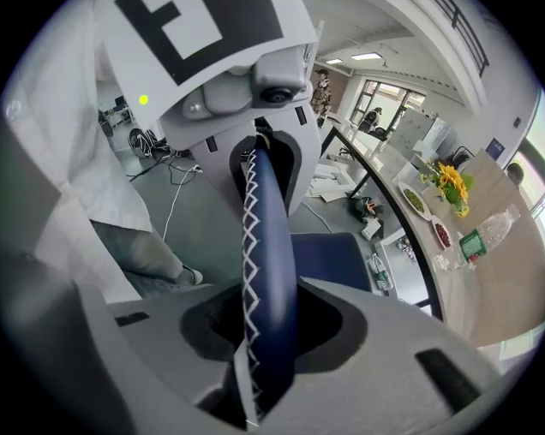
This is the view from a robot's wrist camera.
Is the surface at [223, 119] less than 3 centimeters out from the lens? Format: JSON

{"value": false}

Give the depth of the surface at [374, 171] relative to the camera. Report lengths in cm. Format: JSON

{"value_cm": 35.8}

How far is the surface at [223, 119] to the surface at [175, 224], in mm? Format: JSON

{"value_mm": 1145}

